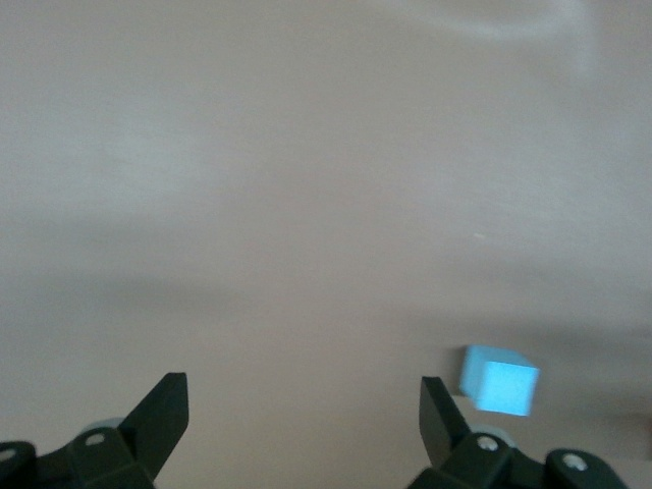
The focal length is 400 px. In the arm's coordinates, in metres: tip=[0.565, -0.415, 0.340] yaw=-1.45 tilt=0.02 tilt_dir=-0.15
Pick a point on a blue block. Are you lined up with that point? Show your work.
Blue block: pixel (499, 383)
Spot straight below the gripper: (320, 280)
Offset right in the image: about 0.205 m
Offset up in the image: about -0.115 m
Image right, in the arm's axes = (cos(yaw), sin(yaw)) = (cos(-1.45), sin(-1.45)) = (0.121, -0.993)
Image up, in the arm's axes = (-sin(yaw), cos(yaw)) = (0.993, 0.121)
Move = offset right * image right + offset up * image up = 0.205 * (0.121, -0.993) + (-0.115) * (0.993, 0.121) = (-0.089, -0.217) m
Target = tip + move = (0.565, -0.415) + (-0.089, -0.217) = (0.476, -0.632) m
Distance to move = sqrt((-0.089)^2 + (-0.217)^2) = 0.235 m
Lined up (within 0.02 m)? 0.235 >= 0.02, so no
